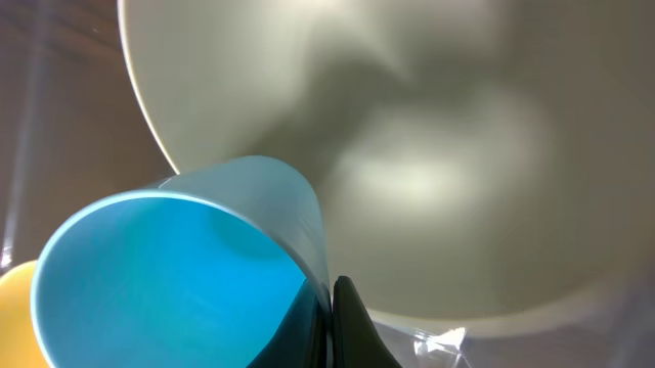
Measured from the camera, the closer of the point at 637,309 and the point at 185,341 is the point at 185,341.
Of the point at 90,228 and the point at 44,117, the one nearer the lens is the point at 90,228.
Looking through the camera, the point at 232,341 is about 119 millimetres away.
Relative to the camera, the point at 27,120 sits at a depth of 242 millimetres.
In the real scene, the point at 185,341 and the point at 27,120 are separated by 237 millimetres, point to point.
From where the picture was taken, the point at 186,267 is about 130 millimetres away.
